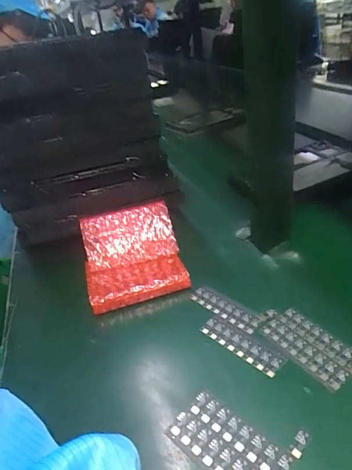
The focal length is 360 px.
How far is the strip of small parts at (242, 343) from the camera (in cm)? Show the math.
Opposite edges: (206, 321), (279, 368)
Physical size ~ 9.2 cm
Size in pixels = sqrt((279 - 206)**2 + (368 - 321)**2) = 87 px
Depth = focal length * physical size / size in pixels = 360 * 9.2 / 87 = 38.1 cm
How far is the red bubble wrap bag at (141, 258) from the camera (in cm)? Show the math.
Opposite edges: (85, 273), (178, 245)
Physical size ~ 13.0 cm
Size in pixels = sqrt((178 - 85)**2 + (273 - 245)**2) = 97 px
Depth = focal length * physical size / size in pixels = 360 * 13.0 / 97 = 48.2 cm
